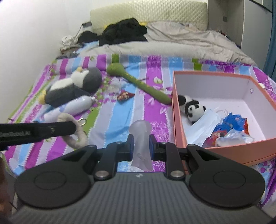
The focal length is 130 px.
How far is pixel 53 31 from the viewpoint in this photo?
1306 mm

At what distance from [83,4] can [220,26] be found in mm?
2324

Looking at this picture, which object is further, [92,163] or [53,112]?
[53,112]

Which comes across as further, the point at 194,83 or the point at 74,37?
the point at 74,37

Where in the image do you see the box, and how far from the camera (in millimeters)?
(179, 124), 252 millimeters

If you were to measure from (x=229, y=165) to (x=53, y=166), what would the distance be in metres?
0.10

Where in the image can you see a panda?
(193, 108)

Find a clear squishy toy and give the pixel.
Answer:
(140, 136)

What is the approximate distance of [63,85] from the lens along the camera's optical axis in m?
0.50

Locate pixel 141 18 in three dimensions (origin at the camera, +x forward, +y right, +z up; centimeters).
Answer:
(162.8, 2.1, 134.2)

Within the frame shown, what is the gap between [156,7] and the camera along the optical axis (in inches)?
58.50

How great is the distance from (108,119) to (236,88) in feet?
1.72

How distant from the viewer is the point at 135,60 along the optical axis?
73.2cm

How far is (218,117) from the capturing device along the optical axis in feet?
1.19

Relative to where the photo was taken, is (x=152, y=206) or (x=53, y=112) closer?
(x=152, y=206)

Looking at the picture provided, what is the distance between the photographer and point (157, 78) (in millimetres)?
610

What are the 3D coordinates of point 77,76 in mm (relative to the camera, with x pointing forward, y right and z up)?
(529, -289, 137)

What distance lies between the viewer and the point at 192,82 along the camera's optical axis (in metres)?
0.44

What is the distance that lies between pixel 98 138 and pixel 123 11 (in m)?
1.94

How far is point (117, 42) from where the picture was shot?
992 mm
